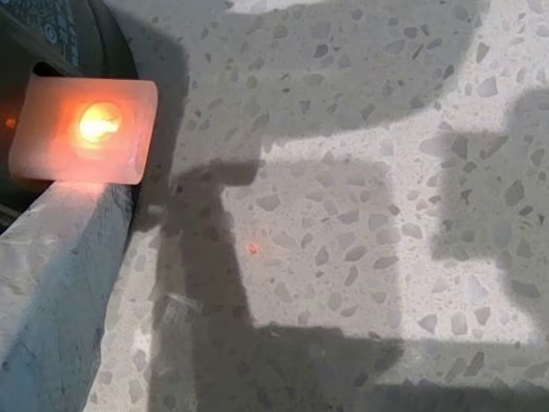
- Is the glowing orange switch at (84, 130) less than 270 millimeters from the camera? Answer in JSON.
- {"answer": true}
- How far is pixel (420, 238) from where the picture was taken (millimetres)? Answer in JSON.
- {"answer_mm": 135}
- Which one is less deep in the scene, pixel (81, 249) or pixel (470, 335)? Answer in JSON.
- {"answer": "pixel (81, 249)"}
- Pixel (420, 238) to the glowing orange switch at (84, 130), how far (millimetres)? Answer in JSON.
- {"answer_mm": 67}
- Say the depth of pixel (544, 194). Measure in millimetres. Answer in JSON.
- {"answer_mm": 130}
